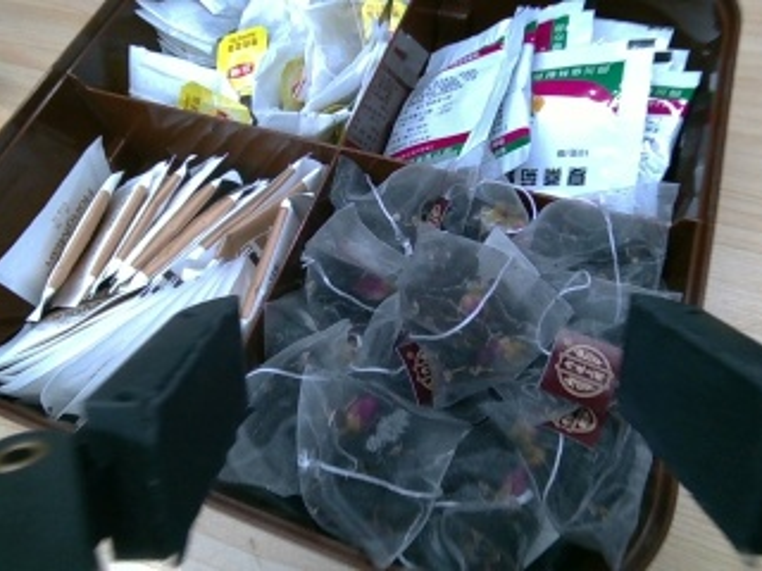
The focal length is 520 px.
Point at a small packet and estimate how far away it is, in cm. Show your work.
Position in the image: (375, 443)
Opposite edges: (331, 531), (390, 395)
Apparent span = √((390 - 331)² + (531 - 395)²) = 148 px
Actual span ≈ 4.1 cm
Distance from the camera = focal length × actual span / apparent span = 520 × 4.1 / 148 = 14.4 cm
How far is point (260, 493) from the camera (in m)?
0.149
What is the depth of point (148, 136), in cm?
22.4
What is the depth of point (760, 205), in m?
0.230
